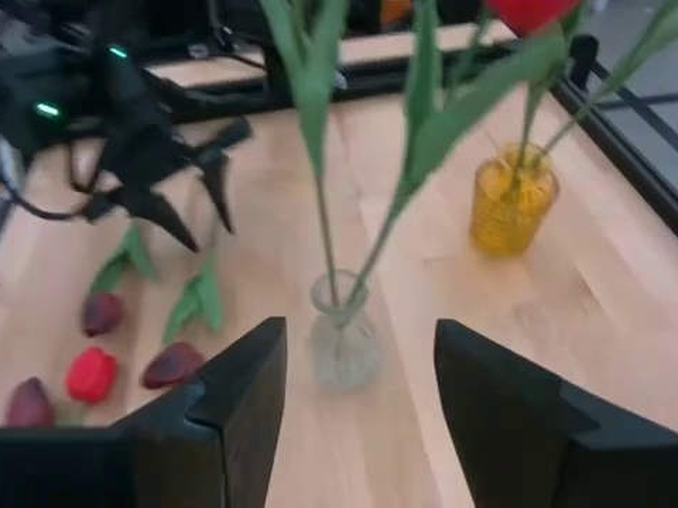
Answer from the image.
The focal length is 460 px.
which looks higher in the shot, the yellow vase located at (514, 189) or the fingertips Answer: In the shot, the yellow vase located at (514, 189) appears higher than the fingertips.
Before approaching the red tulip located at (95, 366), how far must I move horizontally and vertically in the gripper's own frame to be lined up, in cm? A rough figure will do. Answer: In the end effector's frame, pointing the fingers straight at the red tulip located at (95, 366) calls for a shift of 20 cm to the left and 16 cm down.
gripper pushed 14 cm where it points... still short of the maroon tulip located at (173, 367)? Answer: yes
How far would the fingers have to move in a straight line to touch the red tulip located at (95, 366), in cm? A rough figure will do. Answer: It measures 34 cm.
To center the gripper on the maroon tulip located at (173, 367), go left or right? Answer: Left, as far as I can tell.
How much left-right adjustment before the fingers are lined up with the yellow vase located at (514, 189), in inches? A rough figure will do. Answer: It's 6 in to the right.
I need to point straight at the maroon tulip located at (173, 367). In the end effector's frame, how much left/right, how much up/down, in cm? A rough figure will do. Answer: You'd move 13 cm to the left and 16 cm down.
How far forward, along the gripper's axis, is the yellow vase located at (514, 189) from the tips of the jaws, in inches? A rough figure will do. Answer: It's 12 in.
